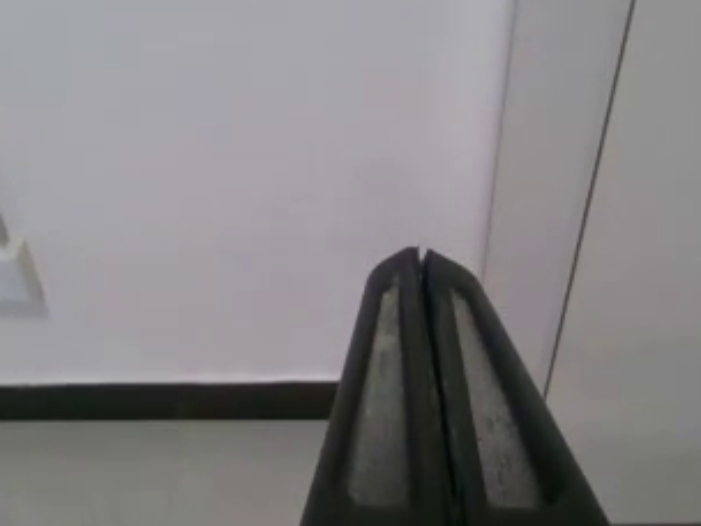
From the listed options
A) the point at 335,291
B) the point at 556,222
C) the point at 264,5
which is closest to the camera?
the point at 556,222

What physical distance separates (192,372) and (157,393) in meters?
0.045

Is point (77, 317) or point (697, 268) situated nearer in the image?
point (697, 268)

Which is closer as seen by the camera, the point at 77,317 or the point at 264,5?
the point at 264,5

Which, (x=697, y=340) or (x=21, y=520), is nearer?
(x=697, y=340)

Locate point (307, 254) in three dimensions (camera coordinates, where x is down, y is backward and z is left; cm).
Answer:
(-0.8, -72.9, 4.3)

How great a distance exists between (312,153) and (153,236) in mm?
175

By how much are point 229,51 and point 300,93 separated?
0.217 feet

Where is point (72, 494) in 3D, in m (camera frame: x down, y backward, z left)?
(0.247, -0.784, 0.297)

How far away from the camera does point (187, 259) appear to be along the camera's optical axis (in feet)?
2.394

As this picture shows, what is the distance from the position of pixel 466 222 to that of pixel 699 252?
10.76 inches

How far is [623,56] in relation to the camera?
38.1 centimetres

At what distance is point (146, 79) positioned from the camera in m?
0.627

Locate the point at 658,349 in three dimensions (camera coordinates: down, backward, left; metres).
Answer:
(0.059, -0.511, -0.212)

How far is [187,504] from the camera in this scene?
77.9cm

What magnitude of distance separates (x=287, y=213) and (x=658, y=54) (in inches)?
15.38

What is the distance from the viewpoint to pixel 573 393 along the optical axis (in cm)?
53.5

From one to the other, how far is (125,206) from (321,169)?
18.5 centimetres

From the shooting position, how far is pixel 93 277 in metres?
0.740

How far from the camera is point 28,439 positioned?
83.2 cm

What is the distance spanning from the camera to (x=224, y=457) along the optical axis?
2.684 ft

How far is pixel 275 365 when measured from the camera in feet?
2.671

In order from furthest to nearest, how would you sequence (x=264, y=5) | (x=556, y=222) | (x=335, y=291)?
(x=335, y=291), (x=264, y=5), (x=556, y=222)
